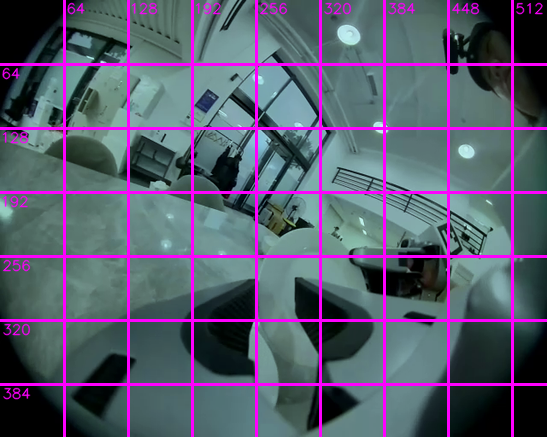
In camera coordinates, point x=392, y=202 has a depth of 3.37 meters.
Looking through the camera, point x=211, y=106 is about 1.96 meters away.
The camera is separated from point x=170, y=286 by 0.13 meters.
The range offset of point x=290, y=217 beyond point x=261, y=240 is 4.10 meters.
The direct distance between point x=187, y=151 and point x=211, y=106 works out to 1.05 meters.
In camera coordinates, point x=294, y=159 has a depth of 4.11 meters.
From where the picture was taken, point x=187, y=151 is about 2.12 meters away.
